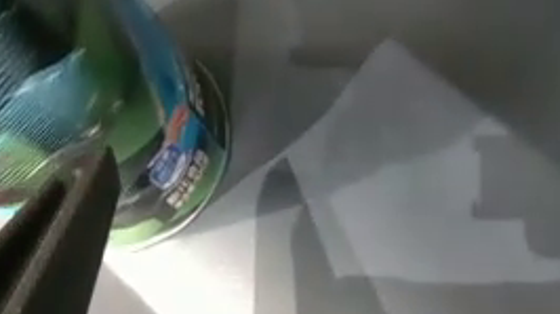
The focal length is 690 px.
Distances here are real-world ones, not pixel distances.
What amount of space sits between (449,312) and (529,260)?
28 millimetres

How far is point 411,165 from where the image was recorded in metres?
0.213

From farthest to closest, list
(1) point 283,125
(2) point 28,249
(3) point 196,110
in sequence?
1. (1) point 283,125
2. (3) point 196,110
3. (2) point 28,249

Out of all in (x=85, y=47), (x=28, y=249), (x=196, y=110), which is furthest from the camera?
(x=196, y=110)

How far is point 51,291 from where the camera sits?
0.309 feet

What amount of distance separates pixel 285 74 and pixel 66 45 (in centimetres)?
11.4

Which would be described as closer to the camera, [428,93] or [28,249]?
[28,249]

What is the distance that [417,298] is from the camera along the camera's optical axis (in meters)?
0.200

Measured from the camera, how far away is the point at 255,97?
0.753 feet

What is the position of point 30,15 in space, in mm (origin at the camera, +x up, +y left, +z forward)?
(22, 39, 113)

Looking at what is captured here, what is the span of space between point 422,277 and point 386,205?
0.025 metres

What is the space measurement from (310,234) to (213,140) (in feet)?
0.135

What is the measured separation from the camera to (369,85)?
224 mm

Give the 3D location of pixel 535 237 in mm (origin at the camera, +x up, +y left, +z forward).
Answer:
(-24, -76, 199)

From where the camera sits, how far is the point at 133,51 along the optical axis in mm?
147

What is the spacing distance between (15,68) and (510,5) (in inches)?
6.47

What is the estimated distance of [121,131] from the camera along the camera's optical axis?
0.148m

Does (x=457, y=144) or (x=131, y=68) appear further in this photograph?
(x=457, y=144)

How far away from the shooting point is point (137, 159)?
15.9 cm

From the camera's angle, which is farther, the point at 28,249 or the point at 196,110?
the point at 196,110

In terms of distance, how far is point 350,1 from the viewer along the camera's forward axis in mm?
235

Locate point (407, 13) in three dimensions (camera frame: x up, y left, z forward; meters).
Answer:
(0.047, -0.043, 0.229)

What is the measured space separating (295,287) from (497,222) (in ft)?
0.210
